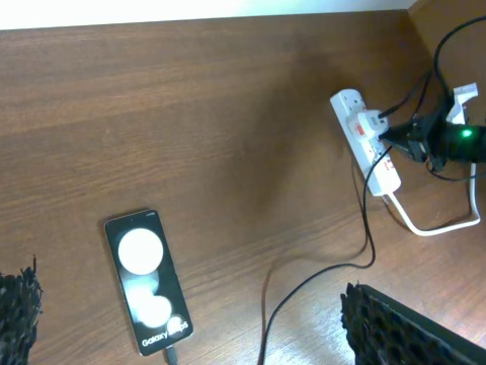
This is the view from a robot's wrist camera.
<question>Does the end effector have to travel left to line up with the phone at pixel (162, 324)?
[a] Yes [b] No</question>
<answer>a</answer>
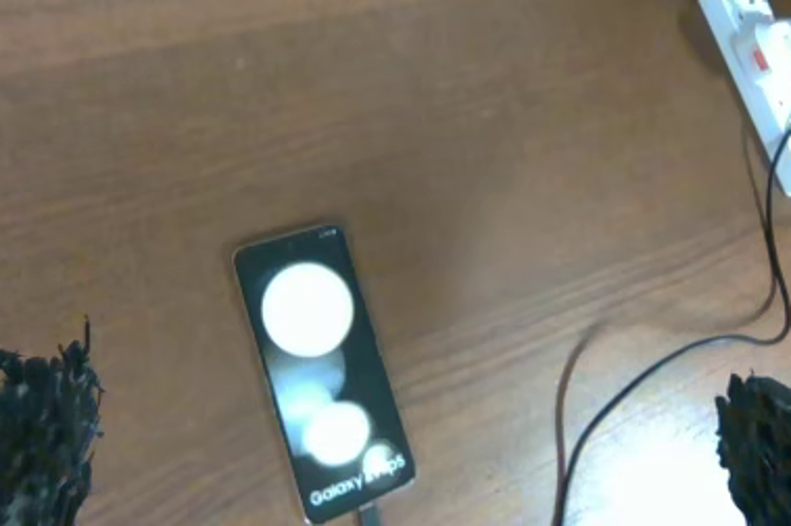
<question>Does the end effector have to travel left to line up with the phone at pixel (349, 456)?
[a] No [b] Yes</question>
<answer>b</answer>
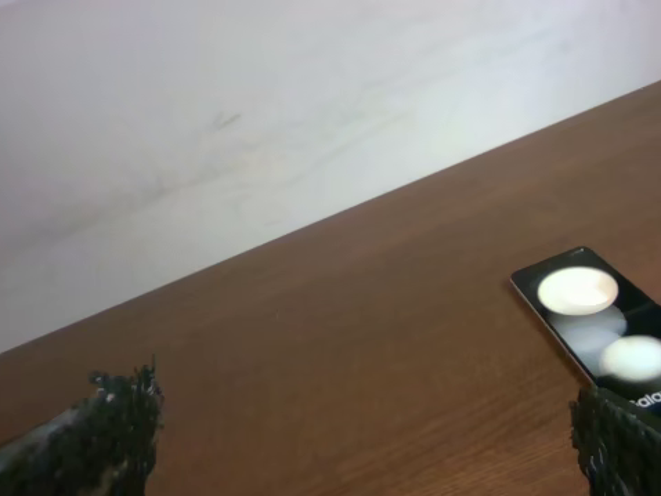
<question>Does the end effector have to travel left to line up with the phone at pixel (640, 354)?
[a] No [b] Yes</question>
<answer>a</answer>
